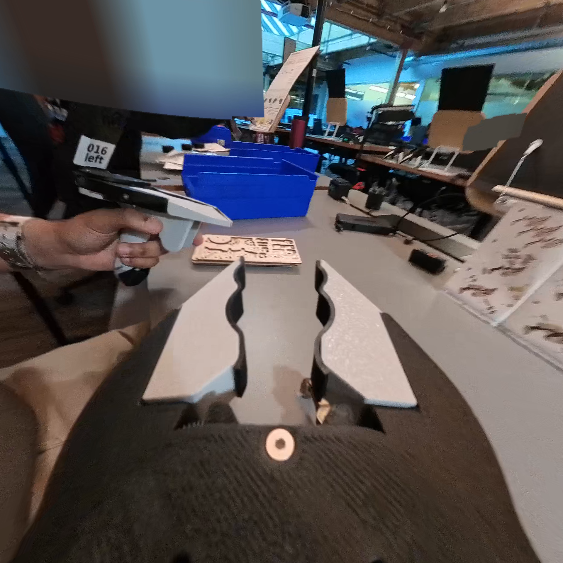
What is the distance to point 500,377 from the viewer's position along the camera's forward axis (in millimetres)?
260

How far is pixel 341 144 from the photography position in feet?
7.720

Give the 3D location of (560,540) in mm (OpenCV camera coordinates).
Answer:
(184, 171, 155)

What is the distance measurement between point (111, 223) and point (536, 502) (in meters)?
0.426

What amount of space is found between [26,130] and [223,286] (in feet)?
3.637

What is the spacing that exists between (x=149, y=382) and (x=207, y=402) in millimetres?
18

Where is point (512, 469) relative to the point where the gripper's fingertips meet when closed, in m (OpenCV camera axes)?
(0.182, 0.163, 0.034)

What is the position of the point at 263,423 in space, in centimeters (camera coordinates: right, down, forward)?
(-1.5, 11.8, 19.6)

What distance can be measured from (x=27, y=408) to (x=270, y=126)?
1.249 metres

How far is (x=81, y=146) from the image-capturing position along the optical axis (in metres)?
0.233

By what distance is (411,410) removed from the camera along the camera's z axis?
0.198ft

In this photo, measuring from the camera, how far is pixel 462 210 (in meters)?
2.333

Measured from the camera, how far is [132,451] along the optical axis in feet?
0.170

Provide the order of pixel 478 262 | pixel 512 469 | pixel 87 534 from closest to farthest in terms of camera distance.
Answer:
pixel 87 534
pixel 512 469
pixel 478 262

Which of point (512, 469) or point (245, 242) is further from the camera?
point (245, 242)

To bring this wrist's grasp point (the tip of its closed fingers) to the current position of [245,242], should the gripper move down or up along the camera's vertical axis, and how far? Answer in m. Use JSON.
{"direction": "up", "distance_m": 0.057}

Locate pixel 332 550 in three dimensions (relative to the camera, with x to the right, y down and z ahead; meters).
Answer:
(0.008, 0.043, 0.038)

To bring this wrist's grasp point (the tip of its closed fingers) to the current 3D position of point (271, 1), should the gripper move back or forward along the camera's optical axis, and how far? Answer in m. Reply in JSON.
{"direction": "forward", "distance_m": 4.421}

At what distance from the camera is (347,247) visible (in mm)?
494

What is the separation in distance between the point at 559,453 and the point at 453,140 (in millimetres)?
2028

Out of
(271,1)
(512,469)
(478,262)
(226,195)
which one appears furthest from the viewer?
(271,1)

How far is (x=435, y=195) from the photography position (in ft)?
5.807

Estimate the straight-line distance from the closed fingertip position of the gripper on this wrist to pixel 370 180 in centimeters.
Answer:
254.3

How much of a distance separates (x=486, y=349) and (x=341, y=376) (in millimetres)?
332

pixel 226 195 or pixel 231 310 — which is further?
pixel 226 195

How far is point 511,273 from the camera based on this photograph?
330 millimetres
